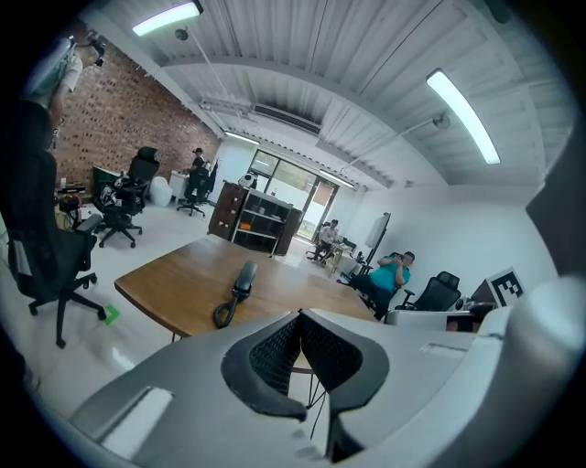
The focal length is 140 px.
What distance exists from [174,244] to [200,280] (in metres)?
1.584

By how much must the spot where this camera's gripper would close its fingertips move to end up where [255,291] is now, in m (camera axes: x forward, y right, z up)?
(0.321, -0.138, -0.132)

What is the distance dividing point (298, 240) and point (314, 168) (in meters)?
2.412

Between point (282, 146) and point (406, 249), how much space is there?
4229 millimetres

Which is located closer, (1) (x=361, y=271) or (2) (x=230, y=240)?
(2) (x=230, y=240)

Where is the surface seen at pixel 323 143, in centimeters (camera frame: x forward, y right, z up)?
(266.0, 62.9, 204.4)

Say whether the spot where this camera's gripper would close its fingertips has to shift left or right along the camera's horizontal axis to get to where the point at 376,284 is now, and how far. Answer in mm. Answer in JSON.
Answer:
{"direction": "right", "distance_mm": 1082}

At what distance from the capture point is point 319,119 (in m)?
1.985

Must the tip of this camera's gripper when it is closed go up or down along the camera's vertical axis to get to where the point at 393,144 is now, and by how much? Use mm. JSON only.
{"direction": "up", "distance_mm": 1498}

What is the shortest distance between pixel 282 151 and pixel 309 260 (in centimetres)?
338.6

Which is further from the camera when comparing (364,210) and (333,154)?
(364,210)

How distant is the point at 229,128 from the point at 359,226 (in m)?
4.840

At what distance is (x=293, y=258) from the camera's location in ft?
8.961

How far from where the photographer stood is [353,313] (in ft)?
1.729

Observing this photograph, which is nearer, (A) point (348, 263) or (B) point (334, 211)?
(A) point (348, 263)

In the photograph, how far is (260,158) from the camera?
4152 mm

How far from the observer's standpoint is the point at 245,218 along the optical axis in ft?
6.488

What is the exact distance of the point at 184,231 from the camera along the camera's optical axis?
5.828 feet

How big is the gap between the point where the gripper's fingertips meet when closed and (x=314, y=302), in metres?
0.452

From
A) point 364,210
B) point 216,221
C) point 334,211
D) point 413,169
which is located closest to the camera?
point 216,221

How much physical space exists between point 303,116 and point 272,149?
2097 millimetres

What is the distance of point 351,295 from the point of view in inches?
27.00

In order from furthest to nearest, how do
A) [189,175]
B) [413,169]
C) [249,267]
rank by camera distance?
[189,175] > [413,169] > [249,267]

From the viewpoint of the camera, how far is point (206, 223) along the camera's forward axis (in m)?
2.474

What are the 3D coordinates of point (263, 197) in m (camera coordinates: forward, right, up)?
(1.656, -0.395, 0.472)

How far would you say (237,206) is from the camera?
1.503m

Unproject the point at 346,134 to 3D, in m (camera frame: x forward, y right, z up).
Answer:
(2.073, 0.929, 1.828)
